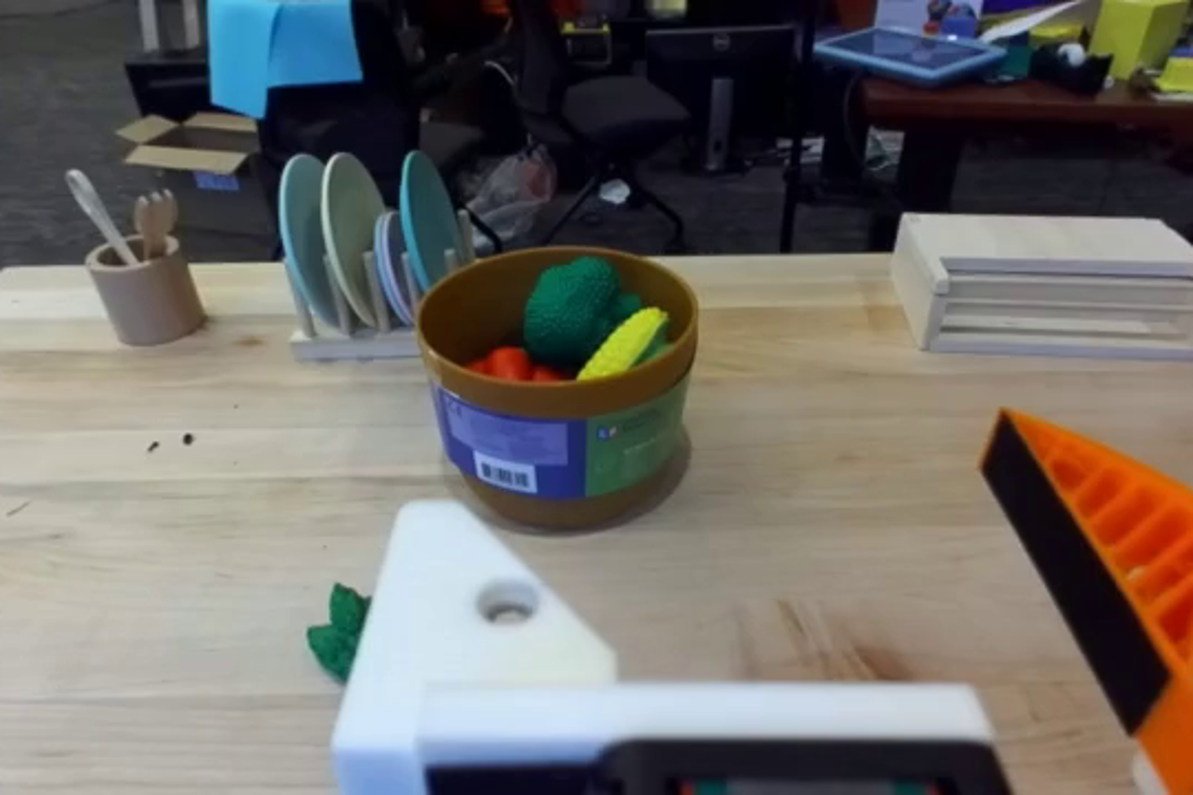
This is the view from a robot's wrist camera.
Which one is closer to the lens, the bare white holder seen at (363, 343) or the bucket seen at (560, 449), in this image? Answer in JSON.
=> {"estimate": "bucket"}
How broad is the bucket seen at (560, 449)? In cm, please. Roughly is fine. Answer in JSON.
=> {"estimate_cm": 12}
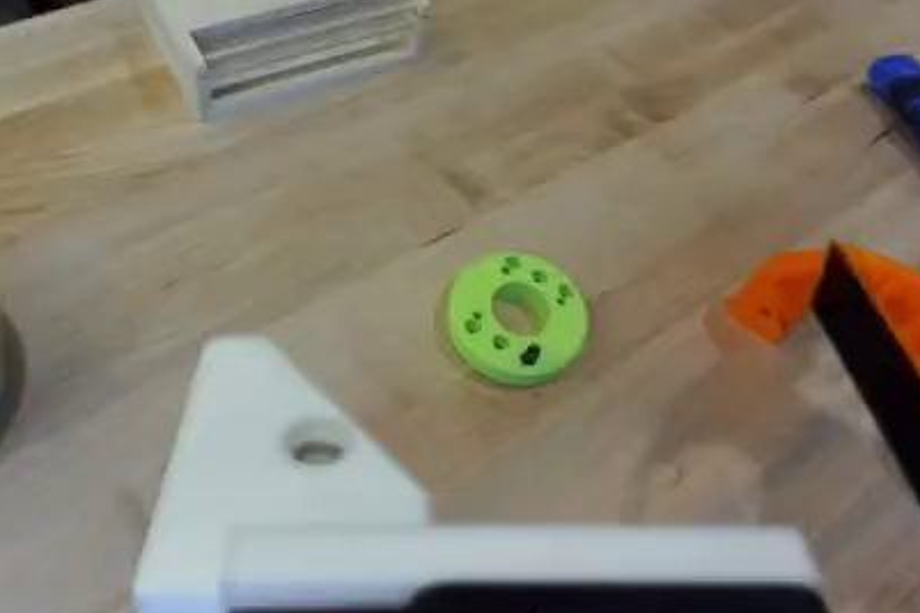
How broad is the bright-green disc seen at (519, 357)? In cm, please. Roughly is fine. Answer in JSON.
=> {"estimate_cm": 9}
